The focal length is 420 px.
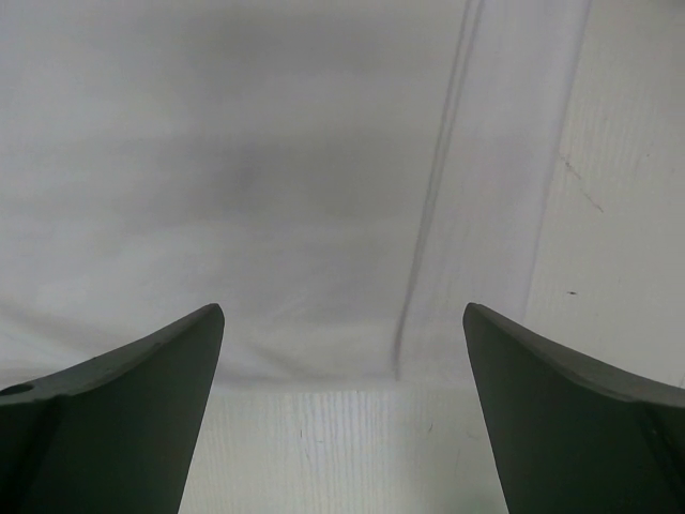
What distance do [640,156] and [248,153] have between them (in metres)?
0.20

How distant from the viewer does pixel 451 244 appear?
228mm

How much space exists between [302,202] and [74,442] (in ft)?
0.53

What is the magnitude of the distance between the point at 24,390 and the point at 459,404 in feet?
0.78

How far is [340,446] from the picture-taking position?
0.27 m

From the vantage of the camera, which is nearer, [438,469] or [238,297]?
[238,297]

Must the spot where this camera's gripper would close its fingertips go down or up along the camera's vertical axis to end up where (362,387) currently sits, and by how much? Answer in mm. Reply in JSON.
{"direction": "down", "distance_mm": 58}

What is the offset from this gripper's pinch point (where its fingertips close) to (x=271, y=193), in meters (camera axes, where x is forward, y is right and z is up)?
(0.066, -0.036, 0.053)

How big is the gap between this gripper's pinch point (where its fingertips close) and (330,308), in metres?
0.09

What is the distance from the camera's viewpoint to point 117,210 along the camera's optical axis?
0.21m

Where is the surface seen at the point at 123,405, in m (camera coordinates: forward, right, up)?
(0.085, -0.045, -0.029)

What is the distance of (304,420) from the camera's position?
0.857ft

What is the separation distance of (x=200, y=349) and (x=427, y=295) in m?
0.14

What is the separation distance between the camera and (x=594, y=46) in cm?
19.9

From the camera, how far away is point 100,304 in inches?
9.11

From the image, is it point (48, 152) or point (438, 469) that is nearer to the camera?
point (48, 152)

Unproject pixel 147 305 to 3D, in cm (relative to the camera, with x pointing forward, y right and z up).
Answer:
(23.3, -11.0, -2.4)

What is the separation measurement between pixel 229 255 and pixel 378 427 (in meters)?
0.14

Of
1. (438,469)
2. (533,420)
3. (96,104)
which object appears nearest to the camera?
(533,420)

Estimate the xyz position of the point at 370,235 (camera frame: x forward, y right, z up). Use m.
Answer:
(0.224, 0.014, 0.015)

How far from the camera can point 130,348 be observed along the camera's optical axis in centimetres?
10.1

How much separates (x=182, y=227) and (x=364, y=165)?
101mm

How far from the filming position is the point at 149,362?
96 mm

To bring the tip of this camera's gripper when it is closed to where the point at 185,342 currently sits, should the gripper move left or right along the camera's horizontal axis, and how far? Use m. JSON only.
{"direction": "left", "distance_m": 0.043}

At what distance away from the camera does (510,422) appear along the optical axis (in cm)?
10.9

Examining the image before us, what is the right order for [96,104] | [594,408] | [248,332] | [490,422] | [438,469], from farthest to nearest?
[438,469]
[248,332]
[96,104]
[490,422]
[594,408]
